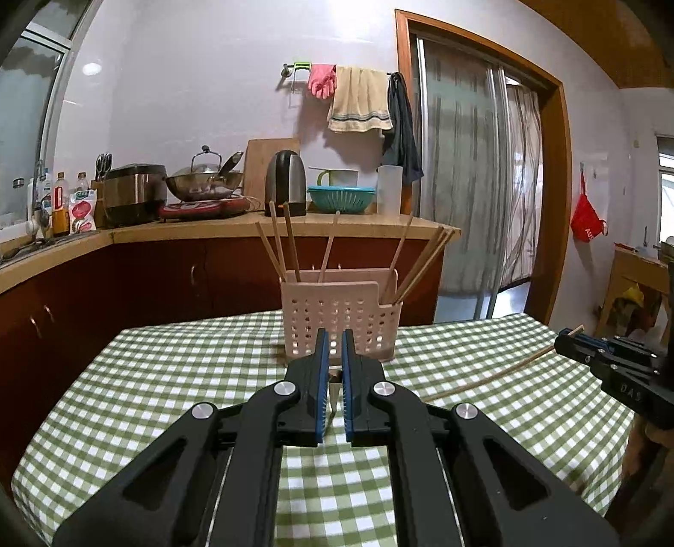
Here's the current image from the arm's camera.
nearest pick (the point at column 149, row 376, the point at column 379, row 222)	The point at column 149, row 376
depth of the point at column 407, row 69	1.049 m
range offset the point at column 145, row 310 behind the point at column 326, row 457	0.476 m
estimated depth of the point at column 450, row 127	1.431 m
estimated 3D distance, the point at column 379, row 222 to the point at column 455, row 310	1.336 m
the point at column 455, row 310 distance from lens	1.793 m
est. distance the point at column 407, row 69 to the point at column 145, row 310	1.617 m
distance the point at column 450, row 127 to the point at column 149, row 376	1.900 m
